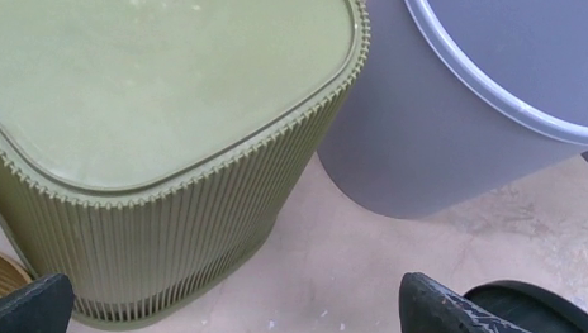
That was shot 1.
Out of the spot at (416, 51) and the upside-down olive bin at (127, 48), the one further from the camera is the spot at (416, 51).
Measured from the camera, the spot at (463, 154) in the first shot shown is 16 in away.
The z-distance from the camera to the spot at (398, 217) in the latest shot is 23 in.
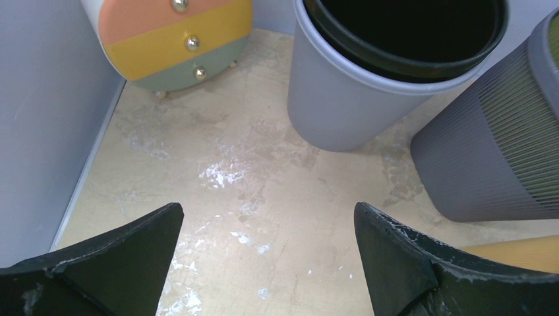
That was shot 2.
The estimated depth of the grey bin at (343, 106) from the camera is 15 in.
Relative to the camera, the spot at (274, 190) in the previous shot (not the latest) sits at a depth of 14 in.
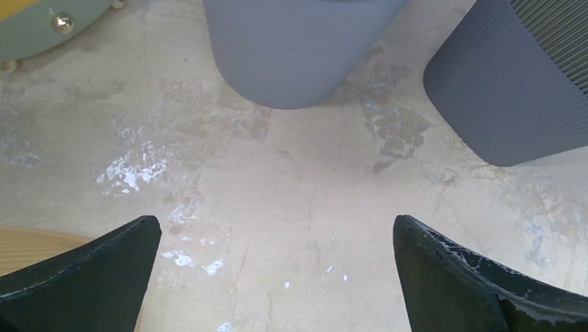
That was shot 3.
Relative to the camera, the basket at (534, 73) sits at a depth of 15 in.
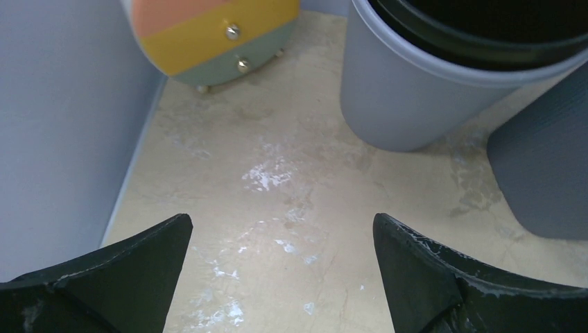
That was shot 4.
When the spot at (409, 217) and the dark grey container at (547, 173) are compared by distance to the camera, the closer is the dark grey container at (547, 173).
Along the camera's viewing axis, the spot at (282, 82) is 21 in out.
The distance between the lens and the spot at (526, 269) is 18 in.
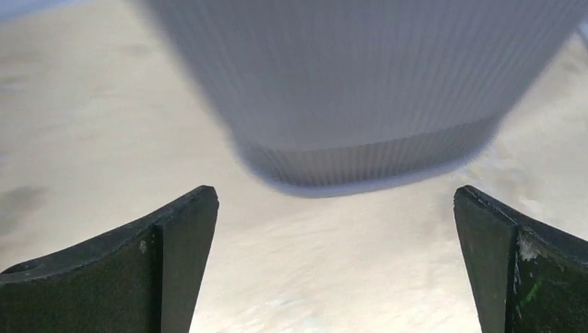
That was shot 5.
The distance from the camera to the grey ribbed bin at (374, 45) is 6 in.
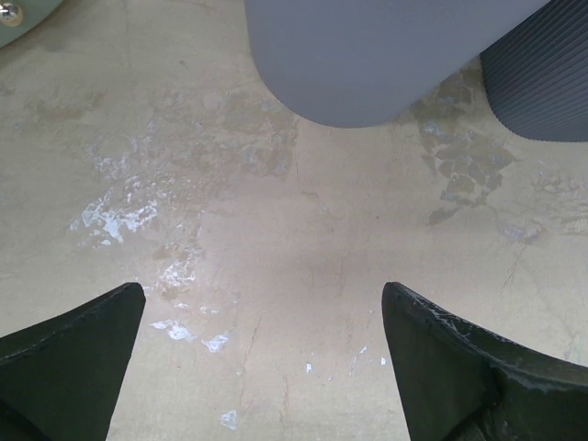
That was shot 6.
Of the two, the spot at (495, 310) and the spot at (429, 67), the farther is the spot at (495, 310).
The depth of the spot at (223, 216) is 15 in.
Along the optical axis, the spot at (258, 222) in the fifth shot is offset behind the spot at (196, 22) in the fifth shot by 8 in.
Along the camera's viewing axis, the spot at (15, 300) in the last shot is 14 in out.
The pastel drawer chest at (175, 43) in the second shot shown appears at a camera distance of 17 in.
